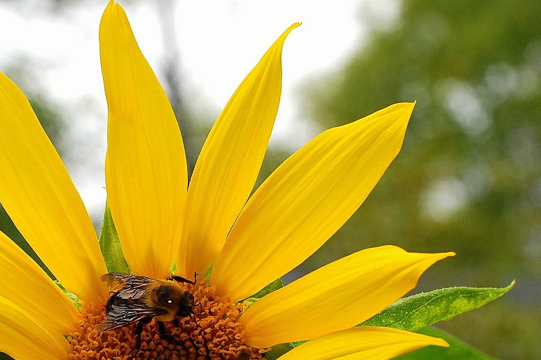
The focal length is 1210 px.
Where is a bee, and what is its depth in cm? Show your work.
Position in the image: (146, 303)
Edges: (105, 307), (194, 300)
Span in pixels = √((194 - 105)² + (307 - 300)²) = 89 px
Physical span ≈ 1.6 cm
Distance = focal length · physical span / span in pixels = 1210 · 1.6 / 89 = 21.8 cm
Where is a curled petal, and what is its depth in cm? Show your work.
Position in the image: (230, 163)
Edges: (185, 273), (295, 23)
Span in pixels = √((295 - 185)² + (273 - 23)²) = 273 px
Physical span ≈ 4.5 cm
Distance = focal length · physical span / span in pixels = 1210 · 4.5 / 273 = 19.9 cm
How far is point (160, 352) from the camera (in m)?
0.221
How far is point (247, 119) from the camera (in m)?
0.198
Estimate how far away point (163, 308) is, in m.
0.214
